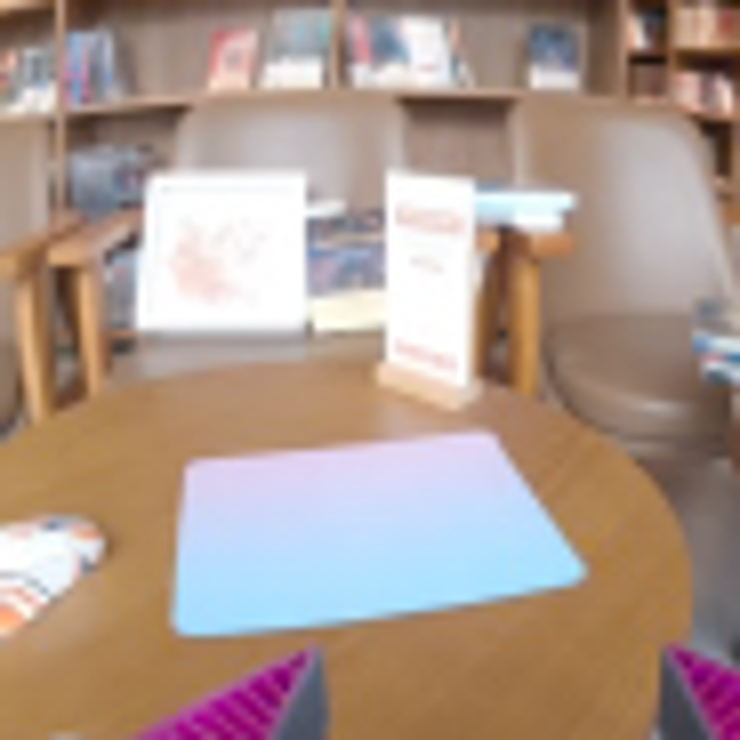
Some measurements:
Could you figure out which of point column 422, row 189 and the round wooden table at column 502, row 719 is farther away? point column 422, row 189
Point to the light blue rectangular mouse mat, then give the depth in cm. column 382, row 526, 48.1 centimeters
